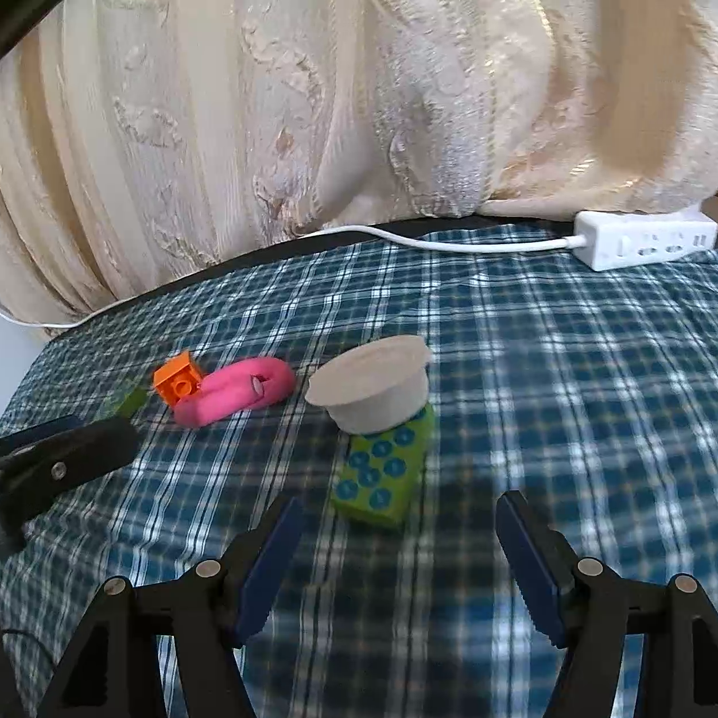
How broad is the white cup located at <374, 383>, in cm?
4.8
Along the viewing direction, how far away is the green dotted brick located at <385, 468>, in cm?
14.7
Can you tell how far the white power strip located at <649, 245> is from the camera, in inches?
9.0
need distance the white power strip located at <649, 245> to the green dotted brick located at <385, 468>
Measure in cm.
28.7
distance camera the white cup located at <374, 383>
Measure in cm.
15.2
